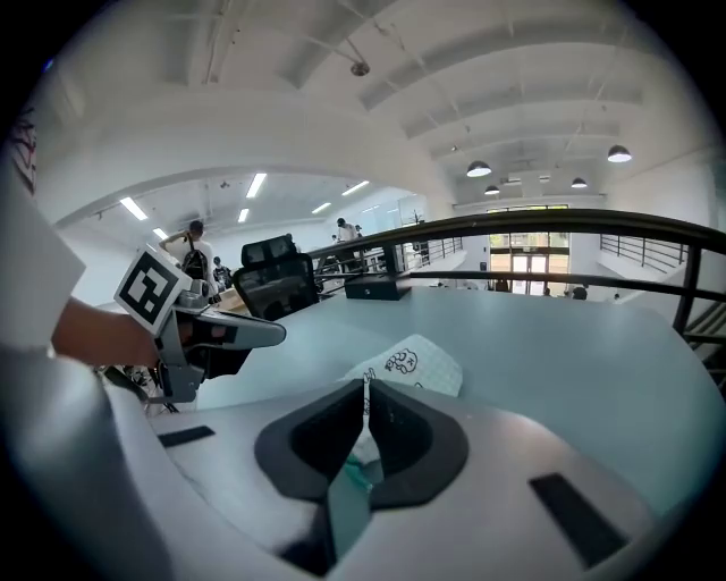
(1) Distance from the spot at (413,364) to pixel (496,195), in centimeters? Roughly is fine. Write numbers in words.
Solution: six hundred ninety-one centimetres
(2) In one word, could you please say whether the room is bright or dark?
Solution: Bright
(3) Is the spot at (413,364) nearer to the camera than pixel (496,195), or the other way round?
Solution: the spot at (413,364)
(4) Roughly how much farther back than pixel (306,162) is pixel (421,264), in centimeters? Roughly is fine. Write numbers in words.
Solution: two hundred forty-one centimetres
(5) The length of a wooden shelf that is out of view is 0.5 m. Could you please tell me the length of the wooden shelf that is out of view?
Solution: 0.5 m
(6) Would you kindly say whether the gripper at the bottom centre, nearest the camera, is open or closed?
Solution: Closed, or nearly so, at the tips.
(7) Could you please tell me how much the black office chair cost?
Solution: I'm sorry, but the chair's price can't be told from the photo.
